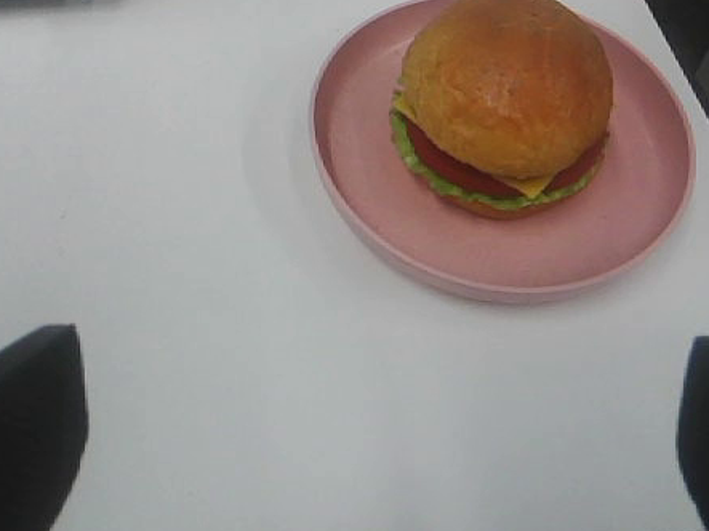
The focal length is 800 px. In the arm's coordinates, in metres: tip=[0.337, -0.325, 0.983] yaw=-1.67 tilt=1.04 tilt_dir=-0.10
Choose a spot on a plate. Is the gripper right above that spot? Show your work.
Plate: pixel (359, 154)
Spot straight below the gripper: below the picture
Gap right in the picture: about -0.007 m
Gap up in the picture: about 0.227 m
Picture right, in the arm's axes = (cos(yaw), sin(yaw)) = (cos(-1.67), sin(-1.67)) = (-0.099, -0.995)
Picture up, in the arm's axes = (-sin(yaw), cos(yaw)) = (0.995, -0.099)
Move = gap right * picture right + gap up * picture up = -0.007 * (-0.099, -0.995) + 0.227 * (0.995, -0.099) = (0.227, -0.016) m
New position = tip + move = (0.337, -0.325) + (0.227, -0.016) = (0.564, -0.341) m
Length of the move = sqrt(0.227^2 + (-0.016)^2) = 0.228 m
Lined up (within 0.02 m)? 0.228 >= 0.02, so no
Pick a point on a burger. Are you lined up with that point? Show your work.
Burger: pixel (504, 80)
Spot straight below the gripper: below the picture
Gap right in the picture: about 0.058 m
Gap up in the picture: about 0.205 m
Picture right, in the arm's axes = (cos(yaw), sin(yaw)) = (cos(-1.67), sin(-1.67)) = (-0.099, -0.995)
Picture up, in the arm's axes = (-sin(yaw), cos(yaw)) = (0.995, -0.099)
Move = gap right * picture right + gap up * picture up = 0.058 * (-0.099, -0.995) + 0.205 * (0.995, -0.099) = (0.198, -0.078) m
New position = tip + move = (0.337, -0.325) + (0.198, -0.078) = (0.535, -0.403) m
Length of the move = sqrt(0.198^2 + (-0.078)^2) = 0.213 m
Lined up (within 0.02 m)? 0.213 >= 0.02, so no
